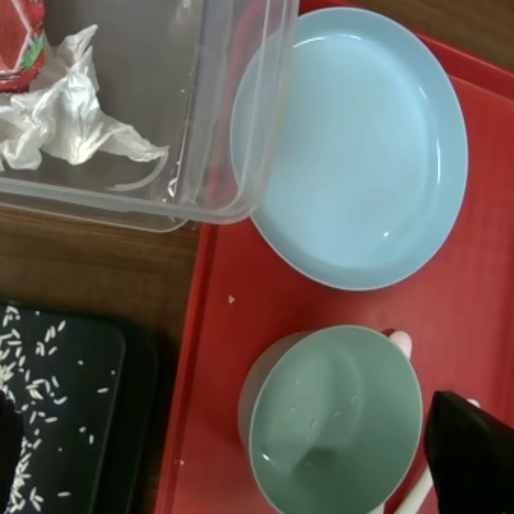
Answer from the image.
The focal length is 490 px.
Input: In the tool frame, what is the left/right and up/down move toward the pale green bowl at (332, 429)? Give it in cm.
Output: right by 7.4 / down by 18.9
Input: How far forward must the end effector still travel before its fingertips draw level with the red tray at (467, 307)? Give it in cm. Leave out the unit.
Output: 25.2
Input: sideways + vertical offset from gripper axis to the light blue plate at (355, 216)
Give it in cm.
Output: right by 9.1 / down by 6.2
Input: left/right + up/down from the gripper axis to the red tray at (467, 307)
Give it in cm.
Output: right by 19.0 / down by 14.1
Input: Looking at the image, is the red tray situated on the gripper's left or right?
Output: right
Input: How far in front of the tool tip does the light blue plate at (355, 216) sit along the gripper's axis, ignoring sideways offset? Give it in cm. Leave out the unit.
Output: 24.5
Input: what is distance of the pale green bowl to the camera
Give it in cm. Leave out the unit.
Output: 33.4
